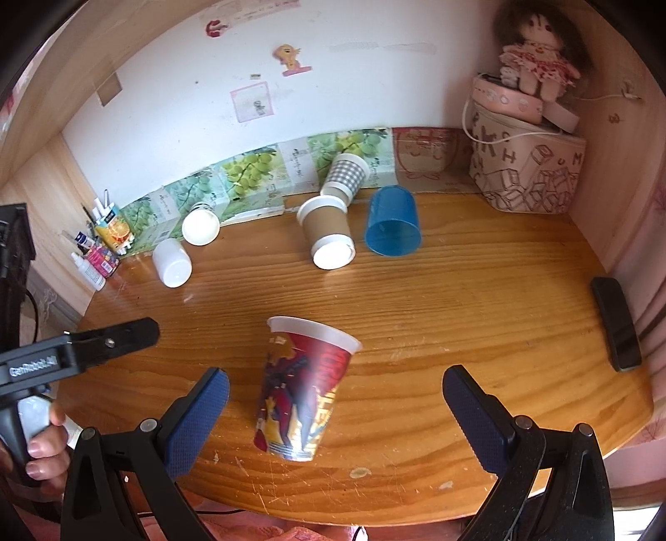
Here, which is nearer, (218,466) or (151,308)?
(218,466)

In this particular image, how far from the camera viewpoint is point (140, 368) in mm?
303

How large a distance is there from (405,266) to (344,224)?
0.317 ft

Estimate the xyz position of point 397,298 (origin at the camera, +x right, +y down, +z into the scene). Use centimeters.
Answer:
(7.2, 0.5, 30.1)

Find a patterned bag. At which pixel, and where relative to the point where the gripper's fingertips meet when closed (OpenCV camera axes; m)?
(527,167), offset (0.294, -0.234, 0.152)

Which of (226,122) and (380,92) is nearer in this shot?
(380,92)

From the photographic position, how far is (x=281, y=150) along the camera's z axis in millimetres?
435

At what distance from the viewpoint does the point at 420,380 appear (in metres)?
0.239

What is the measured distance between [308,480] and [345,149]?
1.675 ft

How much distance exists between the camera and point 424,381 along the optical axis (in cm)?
23.7

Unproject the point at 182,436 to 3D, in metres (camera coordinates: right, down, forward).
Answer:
(-0.053, 0.049, 0.066)

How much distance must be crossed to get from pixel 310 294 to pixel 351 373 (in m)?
0.118

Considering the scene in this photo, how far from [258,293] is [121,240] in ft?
1.666

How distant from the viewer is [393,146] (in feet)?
1.388

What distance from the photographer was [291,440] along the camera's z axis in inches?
6.87

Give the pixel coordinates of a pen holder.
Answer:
(102, 246)

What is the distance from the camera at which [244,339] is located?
304mm

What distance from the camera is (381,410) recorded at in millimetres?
229

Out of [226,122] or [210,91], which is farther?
[226,122]

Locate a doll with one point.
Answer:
(537, 54)
